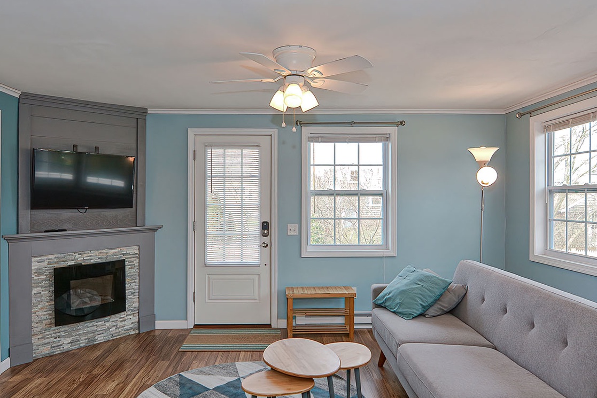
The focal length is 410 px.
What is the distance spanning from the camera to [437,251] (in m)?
4.45

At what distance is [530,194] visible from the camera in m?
4.01

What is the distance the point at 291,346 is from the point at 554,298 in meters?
1.49

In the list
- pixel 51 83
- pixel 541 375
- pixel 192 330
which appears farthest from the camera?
pixel 192 330

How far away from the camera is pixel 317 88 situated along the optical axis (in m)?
3.61

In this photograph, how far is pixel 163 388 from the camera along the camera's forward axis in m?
2.97

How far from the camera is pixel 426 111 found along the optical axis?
4.42 meters

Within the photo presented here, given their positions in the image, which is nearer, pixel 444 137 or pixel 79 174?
pixel 79 174

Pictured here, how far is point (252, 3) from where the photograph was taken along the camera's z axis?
195 centimetres

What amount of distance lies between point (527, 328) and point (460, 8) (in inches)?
70.7

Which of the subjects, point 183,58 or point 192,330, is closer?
point 183,58

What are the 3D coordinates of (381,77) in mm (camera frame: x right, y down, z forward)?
(651, -960, 3231)

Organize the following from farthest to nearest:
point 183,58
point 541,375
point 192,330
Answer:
point 192,330
point 183,58
point 541,375

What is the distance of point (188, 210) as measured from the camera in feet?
14.3

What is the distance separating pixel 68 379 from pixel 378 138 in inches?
142

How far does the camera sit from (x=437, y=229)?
4.46 meters

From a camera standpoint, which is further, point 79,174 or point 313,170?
point 313,170

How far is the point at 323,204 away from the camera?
448cm

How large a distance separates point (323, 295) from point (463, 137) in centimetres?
228

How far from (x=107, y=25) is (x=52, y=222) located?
2.33 m

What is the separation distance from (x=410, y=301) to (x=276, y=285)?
1646 mm

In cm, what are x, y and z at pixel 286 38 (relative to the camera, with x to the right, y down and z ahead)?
(-7, -94, 238)

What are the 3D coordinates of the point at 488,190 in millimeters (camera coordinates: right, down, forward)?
(2065, -89, 4501)
